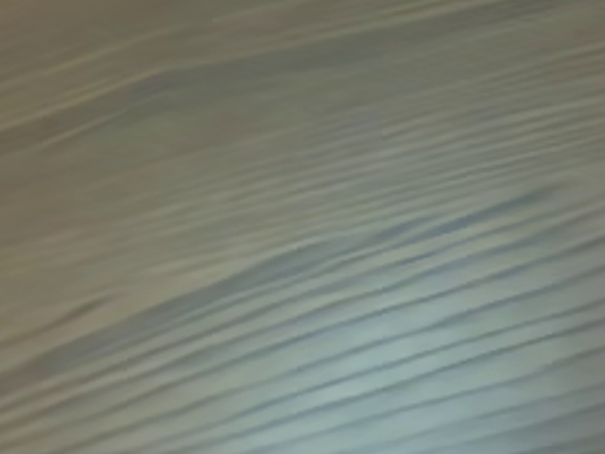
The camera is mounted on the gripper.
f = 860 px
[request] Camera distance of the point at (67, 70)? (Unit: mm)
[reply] 416 mm
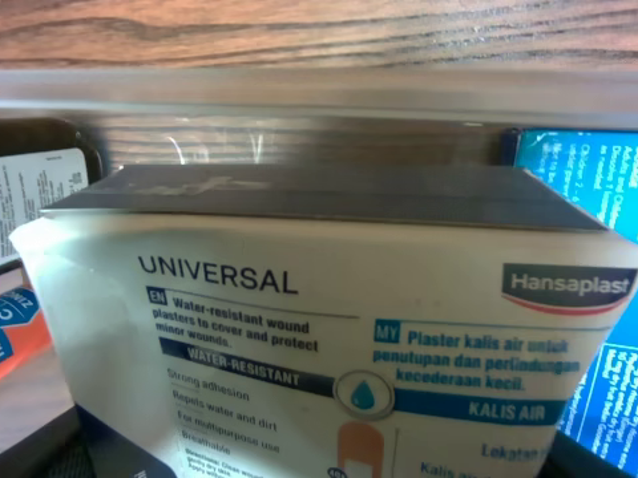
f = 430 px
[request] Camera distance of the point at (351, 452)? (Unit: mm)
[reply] 61 mm
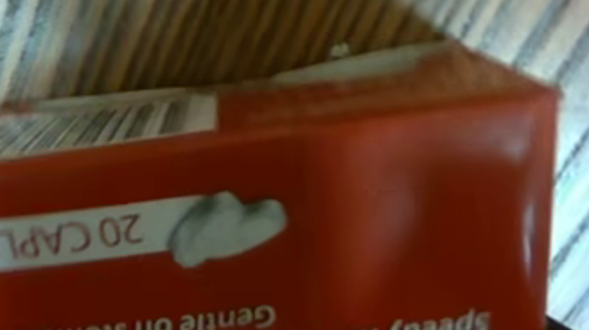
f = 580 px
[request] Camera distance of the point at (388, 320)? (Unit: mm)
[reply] 68 mm
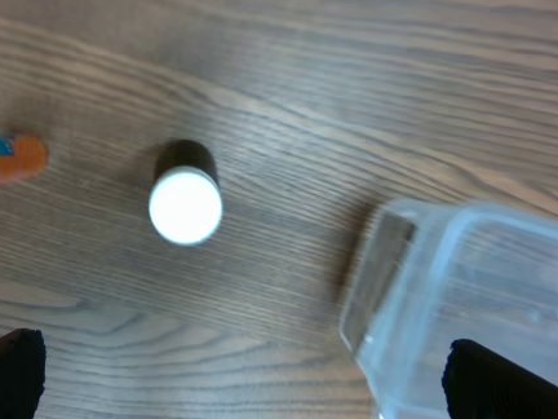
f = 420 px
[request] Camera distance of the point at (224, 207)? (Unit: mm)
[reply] 278 mm
